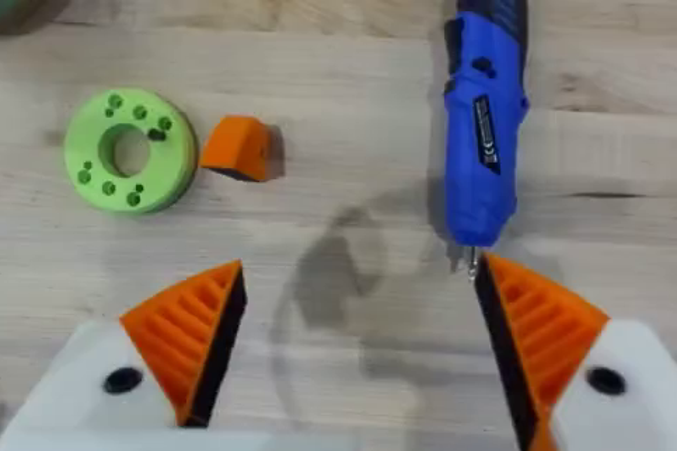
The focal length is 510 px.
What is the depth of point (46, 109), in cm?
37.9
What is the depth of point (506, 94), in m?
0.327
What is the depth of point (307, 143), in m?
0.372
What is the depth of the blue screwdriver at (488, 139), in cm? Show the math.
Actual size ≈ 4.5 cm
Opposite edges: (447, 139), (517, 139)
Size in the image = 517 − 447 = 70 px
Distance = focal length × actual size / size in the image = 510 × 4.5 / 70 = 32.8 cm
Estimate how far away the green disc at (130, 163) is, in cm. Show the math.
Actual size ≈ 8.6 cm
Opposite edges: (130, 88), (130, 212)
Size in the image = 212 − 88 = 124 px
Distance = focal length × actual size / size in the image = 510 × 8.6 / 124 = 35.4 cm
